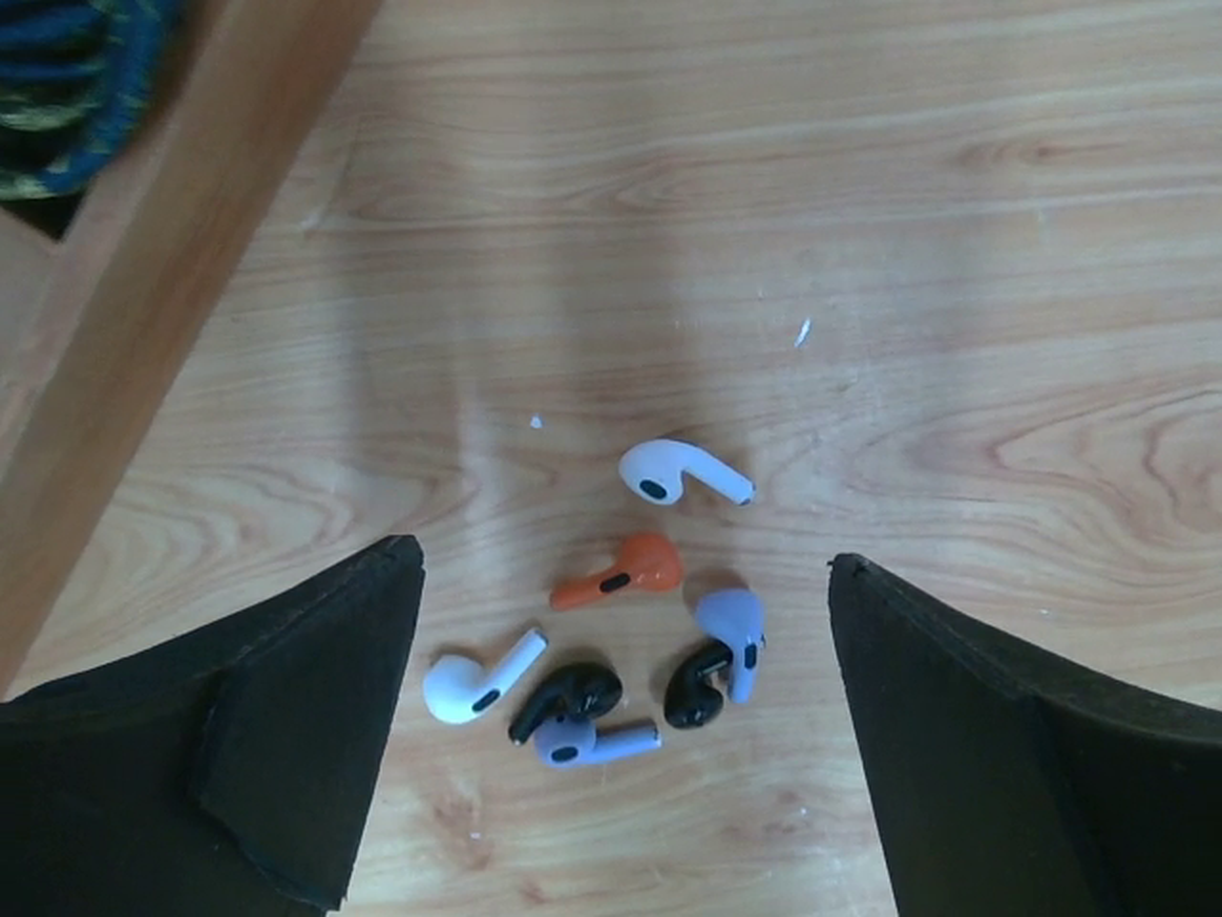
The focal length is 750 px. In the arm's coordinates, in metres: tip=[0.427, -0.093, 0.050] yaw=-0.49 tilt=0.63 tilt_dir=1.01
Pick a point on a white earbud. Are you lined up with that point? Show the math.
White earbud: at (461, 692)
Spot straight below the gripper: (614, 510)
Offset right in the picture: about -0.037 m
Offset up in the picture: about -0.043 m
Picture right, in the arm's axes = (cos(yaw), sin(yaw)) = (cos(-0.49), sin(-0.49)) = (0.882, -0.471)
Picture up, in the arm's axes = (-sin(yaw), cos(yaw)) = (0.471, 0.882)
Move = offset right * picture right + offset up * picture up = -0.037 * (0.882, -0.471) + (-0.043) * (0.471, 0.882) = (-0.053, -0.020) m
New position = tip + move = (0.427, -0.093) + (-0.053, -0.020) = (0.374, -0.113) m
Length of the move = sqrt((-0.053)^2 + (-0.020)^2) = 0.057 m
Lined up (within 0.02 m)? 0.057 >= 0.02, so no
